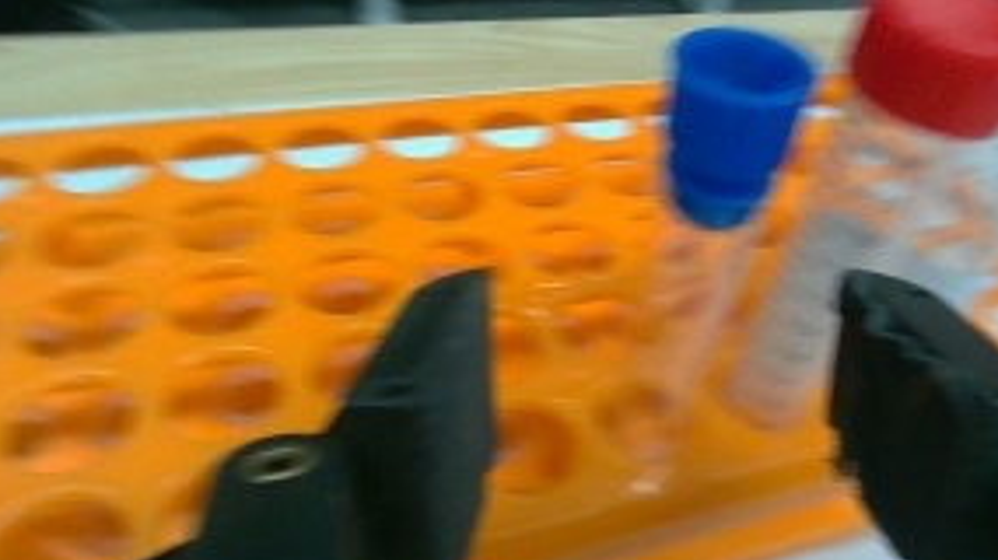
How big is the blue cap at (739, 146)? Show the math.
Real span: about 2.2 cm
Opposite edges: (735, 226), (745, 34)
Span in the image = sqrt((745 - 735)^2 + (226 - 34)^2) = 192 px
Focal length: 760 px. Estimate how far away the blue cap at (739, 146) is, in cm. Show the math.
Distance from the camera = focal length * real span / span in the image = 760 * 2.2 / 192 = 8.7 cm
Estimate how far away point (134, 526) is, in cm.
11.0
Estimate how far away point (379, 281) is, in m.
0.15
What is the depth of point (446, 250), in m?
0.16
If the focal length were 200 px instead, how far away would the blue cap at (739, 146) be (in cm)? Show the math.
Distance from the camera = focal length * real span / span in the image = 200 * 2.2 / 192 = 2.3 cm
